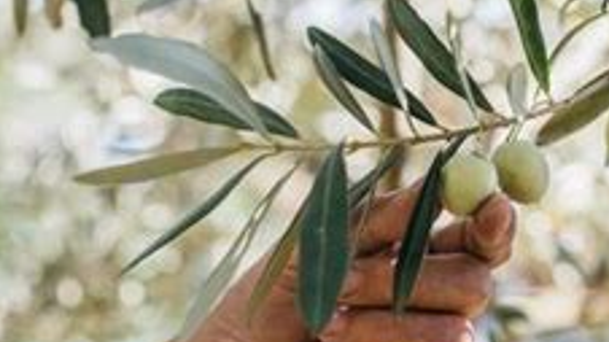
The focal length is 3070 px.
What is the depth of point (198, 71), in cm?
93.2
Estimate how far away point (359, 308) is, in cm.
114.0
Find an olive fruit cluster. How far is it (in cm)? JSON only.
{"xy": [494, 176], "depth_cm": 97.8}
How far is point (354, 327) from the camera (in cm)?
114.7
